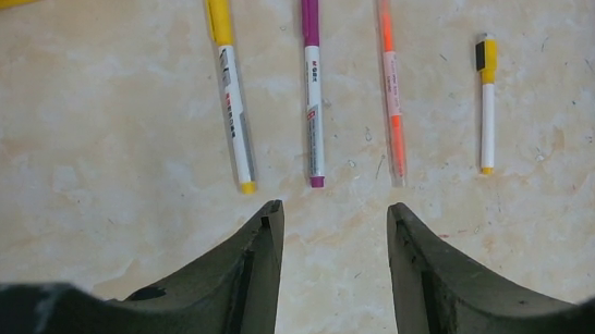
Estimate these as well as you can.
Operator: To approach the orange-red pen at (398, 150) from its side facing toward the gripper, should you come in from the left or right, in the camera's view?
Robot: left
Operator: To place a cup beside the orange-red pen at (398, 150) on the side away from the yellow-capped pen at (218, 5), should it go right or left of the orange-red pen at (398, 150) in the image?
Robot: right
